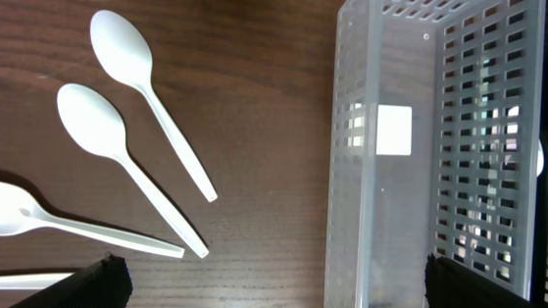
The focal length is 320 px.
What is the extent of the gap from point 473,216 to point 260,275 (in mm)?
183

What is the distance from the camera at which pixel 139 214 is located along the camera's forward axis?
9.85 inches

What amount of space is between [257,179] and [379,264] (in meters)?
0.141

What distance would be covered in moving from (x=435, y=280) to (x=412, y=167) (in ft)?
0.754

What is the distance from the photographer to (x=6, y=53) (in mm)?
230

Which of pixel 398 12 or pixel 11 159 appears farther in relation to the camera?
pixel 398 12

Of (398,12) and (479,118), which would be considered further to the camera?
(398,12)

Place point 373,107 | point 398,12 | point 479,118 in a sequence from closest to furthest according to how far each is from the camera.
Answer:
1. point 373,107
2. point 479,118
3. point 398,12

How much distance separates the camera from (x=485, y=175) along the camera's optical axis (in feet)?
0.814

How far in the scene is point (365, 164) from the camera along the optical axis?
7.90 inches

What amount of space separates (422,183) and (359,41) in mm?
156

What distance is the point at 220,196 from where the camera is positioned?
264 mm

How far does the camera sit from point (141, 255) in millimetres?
251

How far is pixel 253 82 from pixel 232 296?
0.595 feet

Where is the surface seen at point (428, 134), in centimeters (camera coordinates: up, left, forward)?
(1.8, -14.8, 30.4)

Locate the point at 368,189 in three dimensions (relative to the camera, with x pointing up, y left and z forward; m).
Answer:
(-0.022, -0.059, 0.198)

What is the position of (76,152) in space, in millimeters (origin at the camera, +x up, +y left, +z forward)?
(1, 149, 240)

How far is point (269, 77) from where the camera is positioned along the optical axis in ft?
0.892

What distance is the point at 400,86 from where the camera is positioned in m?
0.297

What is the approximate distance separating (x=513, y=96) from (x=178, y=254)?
0.281 meters

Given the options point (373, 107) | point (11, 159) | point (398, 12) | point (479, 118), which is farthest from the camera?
point (398, 12)

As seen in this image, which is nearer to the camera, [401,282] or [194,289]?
[194,289]

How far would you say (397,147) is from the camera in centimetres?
29.7
